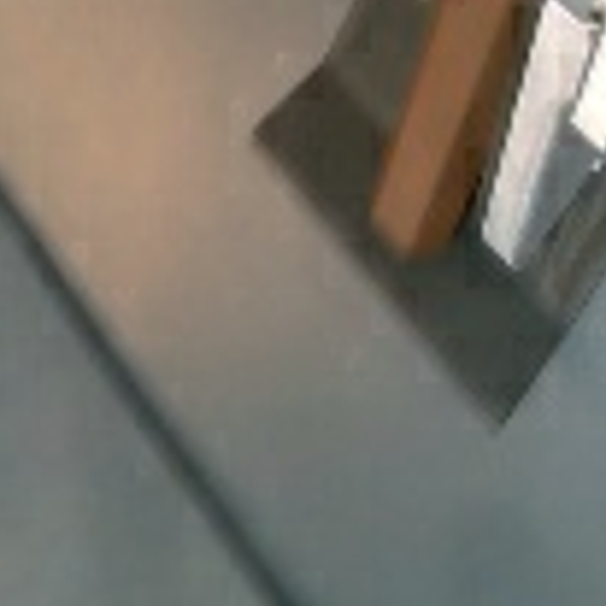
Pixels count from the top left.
Input: How far is the spot at (491, 403) from where the picture was taken? [inches] Roughly is fine. Format: JSON
Output: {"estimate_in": 12}
Input: Is it the case that the spot at (555, 450) lies farther from the camera than the spot at (91, 350)? Format: JSON
Output: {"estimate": false}
Input: Estimate depth: the spot at (361, 420). [inches] Roughly is fine. Format: JSON
Output: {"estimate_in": 15}
Input: So how far away from us is the spot at (438, 338) in this picture? [inches] Roughly is fine. Format: JSON
Output: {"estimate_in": 13}
